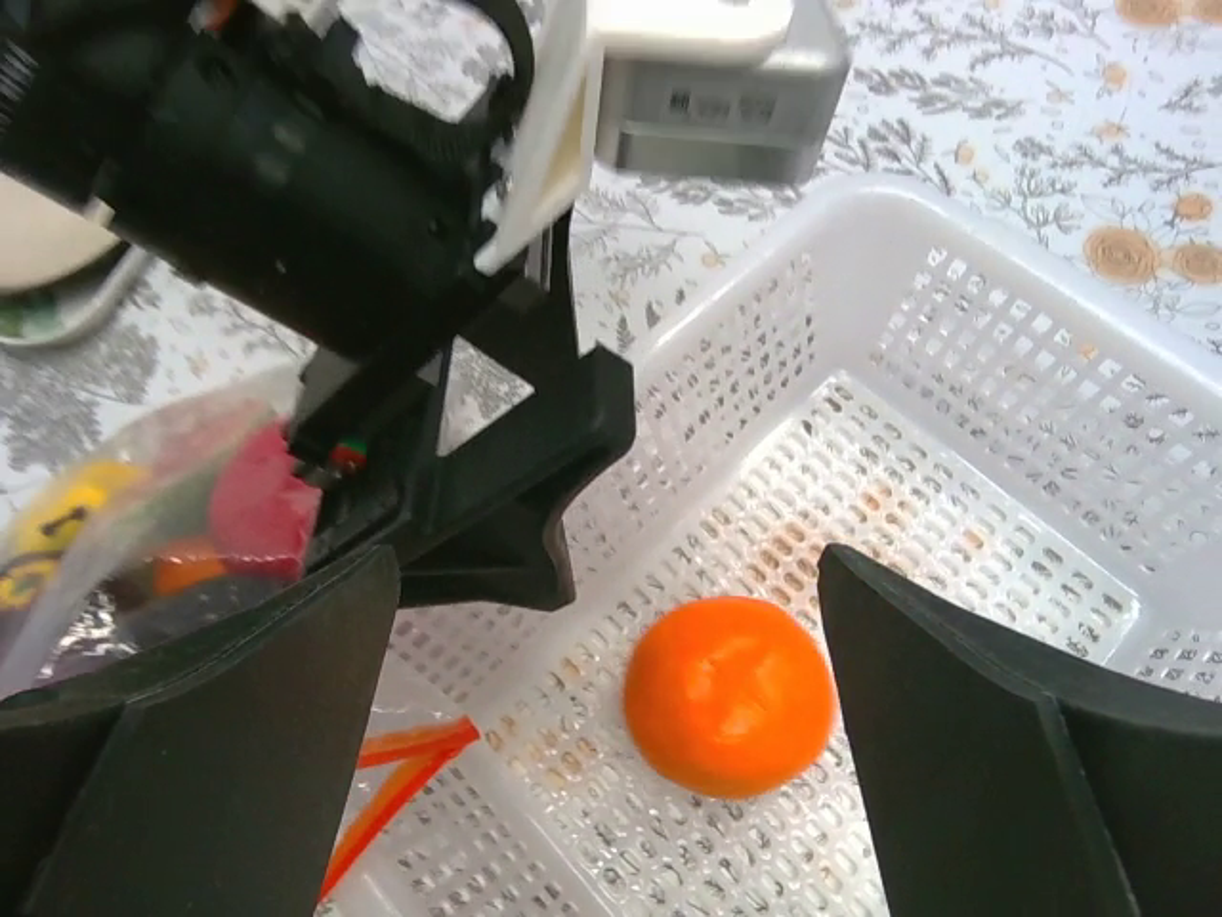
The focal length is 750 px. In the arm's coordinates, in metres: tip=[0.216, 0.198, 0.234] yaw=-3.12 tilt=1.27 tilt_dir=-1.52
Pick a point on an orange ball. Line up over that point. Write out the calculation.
Orange ball: at (728, 688)
Spot straight below the gripper: (649, 673)
Offset right in the picture: about 0.031 m
Offset up in the picture: about -0.007 m
Picture right, in the arm's axes = (cos(yaw), sin(yaw)) = (cos(-3.12), sin(-3.12)) = (-1.000, -0.022)
Picture up, in the arm's axes = (-sin(yaw), cos(yaw)) = (0.022, -1.000)
Move = offset right * picture right + offset up * picture up = 0.031 * (-1.000, -0.022) + (-0.007) * (0.022, -1.000) = (-0.031, 0.006) m
Target = tip + move = (0.216, 0.198) + (-0.031, 0.006) = (0.185, 0.204) m
Length of the move = sqrt((-0.031)^2 + 0.006^2) = 0.032 m
Lined up to begin with (within 0.02 m)? 0.032 >= 0.02, so no
